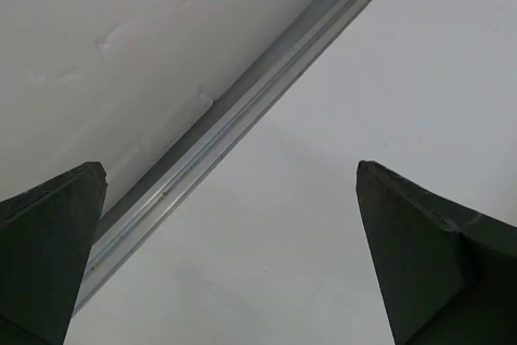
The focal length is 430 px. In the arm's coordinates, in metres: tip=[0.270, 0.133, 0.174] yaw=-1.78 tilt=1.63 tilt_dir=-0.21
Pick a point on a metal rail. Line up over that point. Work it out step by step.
Metal rail: at (219, 129)
Going straight down, the gripper lands at: (270, 320)
Error right in the image ≈ -0.039 m
Error up in the image ≈ 0.171 m
Image right, in the arm's axes = (cos(yaw), sin(yaw)) = (cos(-1.78), sin(-1.78)) = (-0.208, -0.978)
Image up, in the arm's axes = (-sin(yaw), cos(yaw)) = (0.978, -0.208)
Move = error right · image right + error up · image up = -0.039 · (-0.208, -0.978) + 0.171 · (0.978, -0.208) = (0.175, 0.003) m
Target = tip + move = (0.270, 0.133) + (0.175, 0.003) = (0.445, 0.136) m
Distance to move = √(0.175² + 0.003²) = 0.175 m
Lined up already (within 0.02 m)? 0.175 ≥ 0.02, so no
